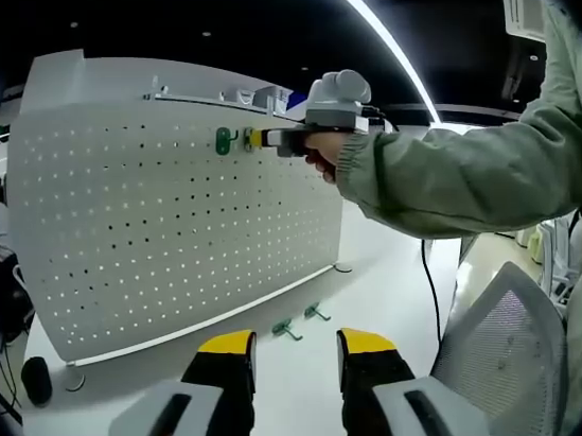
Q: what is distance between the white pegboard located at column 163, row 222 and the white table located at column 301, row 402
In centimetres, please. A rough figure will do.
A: 30
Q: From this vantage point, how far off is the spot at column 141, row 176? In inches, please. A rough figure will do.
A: 10
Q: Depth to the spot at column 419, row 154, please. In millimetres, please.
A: 183
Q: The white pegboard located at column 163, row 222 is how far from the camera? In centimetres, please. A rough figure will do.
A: 28
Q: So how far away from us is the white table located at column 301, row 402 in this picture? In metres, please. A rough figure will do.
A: 0.21
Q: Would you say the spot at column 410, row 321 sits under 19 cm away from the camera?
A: Nope
